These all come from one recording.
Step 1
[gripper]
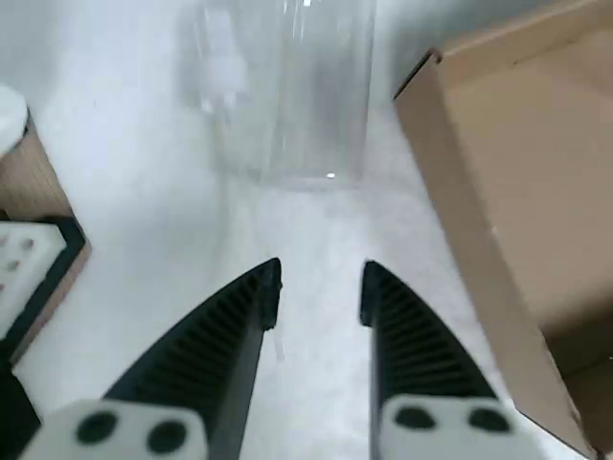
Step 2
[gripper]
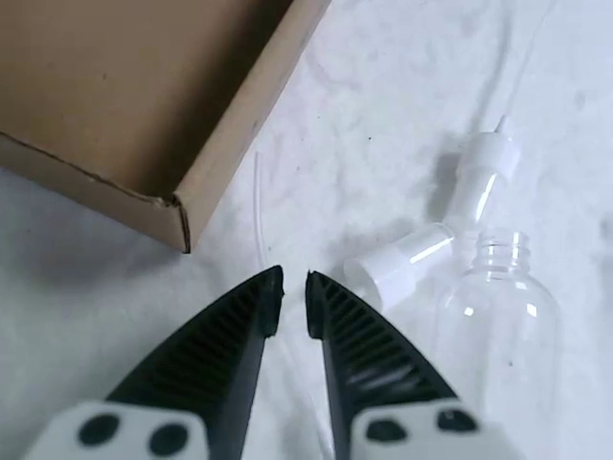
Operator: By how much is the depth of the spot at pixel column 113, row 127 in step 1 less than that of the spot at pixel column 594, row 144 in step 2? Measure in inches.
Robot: 2.1 inches
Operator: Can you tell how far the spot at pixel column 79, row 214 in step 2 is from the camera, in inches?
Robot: 6.7 inches
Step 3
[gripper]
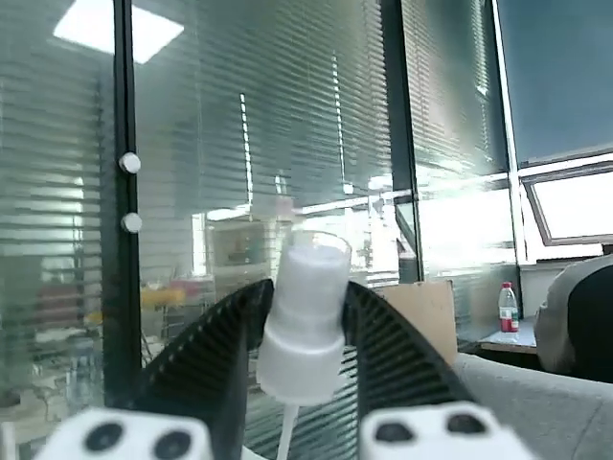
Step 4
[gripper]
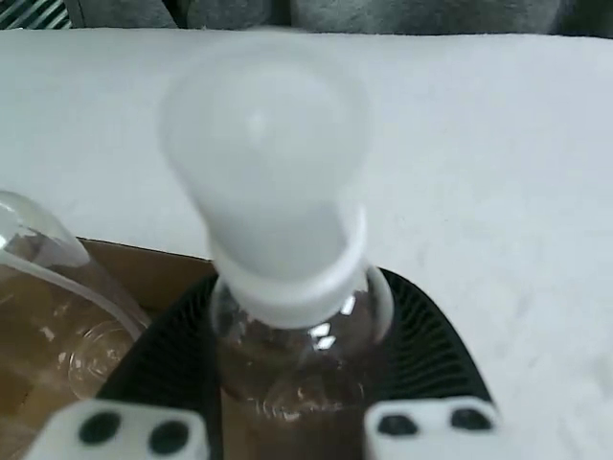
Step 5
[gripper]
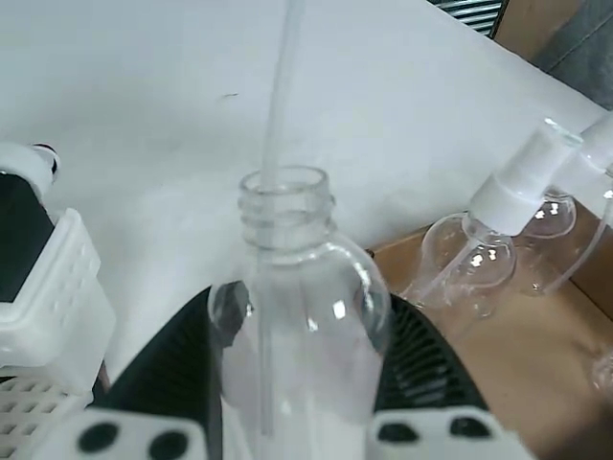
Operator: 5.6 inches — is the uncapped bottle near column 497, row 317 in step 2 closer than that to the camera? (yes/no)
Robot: No
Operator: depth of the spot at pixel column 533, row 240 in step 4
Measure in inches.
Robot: 8.0 inches
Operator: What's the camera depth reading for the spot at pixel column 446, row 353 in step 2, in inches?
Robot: 7.4 inches
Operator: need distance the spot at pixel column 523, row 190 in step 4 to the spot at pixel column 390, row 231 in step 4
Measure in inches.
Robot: 2.9 inches
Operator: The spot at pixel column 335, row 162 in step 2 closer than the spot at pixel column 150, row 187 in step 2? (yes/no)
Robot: No
